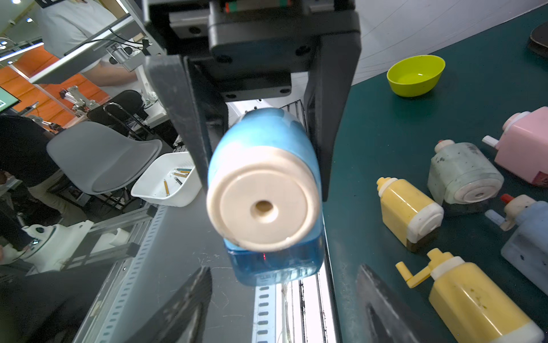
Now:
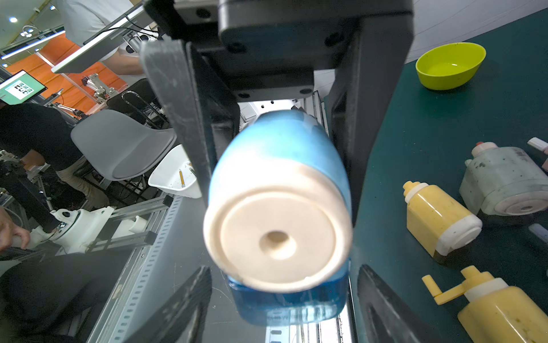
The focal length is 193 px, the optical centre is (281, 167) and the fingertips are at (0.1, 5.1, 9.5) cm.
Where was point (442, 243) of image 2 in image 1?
[411, 230]
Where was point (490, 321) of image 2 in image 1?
[451, 295]
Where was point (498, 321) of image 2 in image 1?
[457, 293]
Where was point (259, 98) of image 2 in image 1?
[244, 98]
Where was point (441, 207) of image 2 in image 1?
[408, 198]
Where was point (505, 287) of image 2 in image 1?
[462, 263]
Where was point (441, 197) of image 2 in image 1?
[409, 189]
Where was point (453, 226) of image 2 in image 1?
[418, 213]
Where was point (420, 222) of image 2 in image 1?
[392, 213]
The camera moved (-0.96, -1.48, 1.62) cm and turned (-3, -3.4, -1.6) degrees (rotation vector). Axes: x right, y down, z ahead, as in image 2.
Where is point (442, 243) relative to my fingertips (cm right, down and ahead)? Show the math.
In image 1: (411, 230)
Lens distortion: small
Without the rotation = (411, 230) rotated by (3, 3.4, 1.6) degrees = (424, 225)
Disparity in x = 424 - 442 = -18 px
Pixels from centre = 424 - 281 = 143 px
Depth = (focal length × move right - pixels from centre × move ahead) / disparity = (193 × (-0.96) - 143 × 1.62) / (-18) = (-185.28 - 231.66) / (-18) = -416.94 / (-18) = 23.2 cm
Right of the camera ≈ 19.4 cm
Down from the camera ≈ 8.6 cm
Offset = (right, down, depth) - fingertips = (19.4, 8.6, 23.2) - (0.1, 5.1, 9.5) = (19.3, 3.5, 13.7) cm
Between the fingers? no
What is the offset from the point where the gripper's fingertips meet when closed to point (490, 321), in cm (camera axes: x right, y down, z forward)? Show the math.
In image 1: (451, 295)
Lens distortion: small
Without the rotation = (451, 295) rotated by (3, 3.4, 1.6) degrees = (462, 292)
Disparity in y = 292 - 321 = -29 px
Pixels from centre = 292 - 167 = 125 px
Depth = (focal length × move down - pixels from centre × move ahead) / disparity = (193 × (-1.48) - 125 × 1.62) / (-29) = (-285.64 - 202.5) / (-29) = -488.14 / (-29) = 16.8 cm
Right of the camera ≈ 18.3 cm
Down from the camera ≈ 12.7 cm
Offset = (right, down, depth) - fingertips = (18.3, 12.7, 16.8) - (0.1, 5.1, 9.5) = (18.2, 7.6, 7.3) cm
Between the fingers? no
